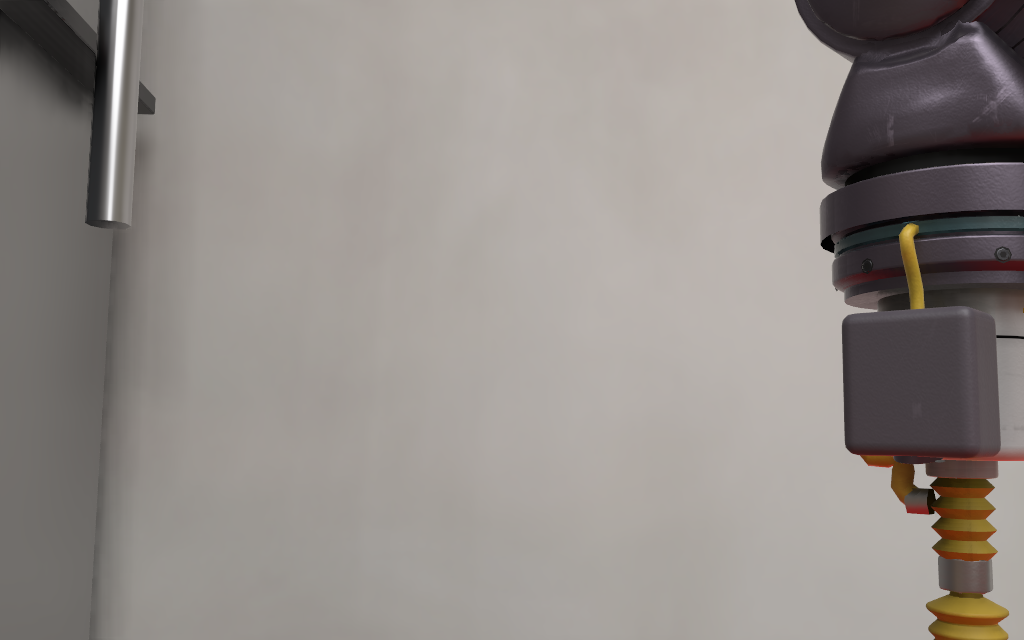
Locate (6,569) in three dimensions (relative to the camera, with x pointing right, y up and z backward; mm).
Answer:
(-429, -212, -796)

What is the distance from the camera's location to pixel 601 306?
3.526 ft

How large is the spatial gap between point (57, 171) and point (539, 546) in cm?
62.2

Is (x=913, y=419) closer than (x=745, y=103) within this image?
Yes

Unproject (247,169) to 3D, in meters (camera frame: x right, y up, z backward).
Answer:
(-0.303, 0.172, -1.074)

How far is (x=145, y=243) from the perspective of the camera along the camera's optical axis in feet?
3.472

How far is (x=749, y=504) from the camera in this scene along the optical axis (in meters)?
1.055

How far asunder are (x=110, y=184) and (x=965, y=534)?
72.7 cm

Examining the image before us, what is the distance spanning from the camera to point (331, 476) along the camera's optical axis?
40.79 inches

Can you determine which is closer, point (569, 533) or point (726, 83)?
point (569, 533)

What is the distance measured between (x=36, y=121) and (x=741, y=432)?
0.785m

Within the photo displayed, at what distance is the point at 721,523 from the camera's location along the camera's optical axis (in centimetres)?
105.1

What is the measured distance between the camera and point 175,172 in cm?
107.0

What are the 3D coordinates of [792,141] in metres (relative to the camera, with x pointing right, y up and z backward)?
(0.332, 0.211, -1.111)

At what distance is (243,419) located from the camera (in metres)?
1.039

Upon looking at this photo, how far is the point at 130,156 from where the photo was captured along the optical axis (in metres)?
0.802

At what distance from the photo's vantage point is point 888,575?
105.3cm

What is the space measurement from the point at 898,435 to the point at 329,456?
873mm

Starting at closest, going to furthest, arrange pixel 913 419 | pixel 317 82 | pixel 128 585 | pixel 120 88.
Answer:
pixel 913 419, pixel 120 88, pixel 128 585, pixel 317 82

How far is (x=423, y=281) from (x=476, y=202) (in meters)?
0.111

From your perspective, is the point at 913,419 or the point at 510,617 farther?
the point at 510,617

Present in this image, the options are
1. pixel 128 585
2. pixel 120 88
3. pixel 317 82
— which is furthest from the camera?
pixel 317 82

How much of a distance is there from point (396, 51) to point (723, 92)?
390 millimetres
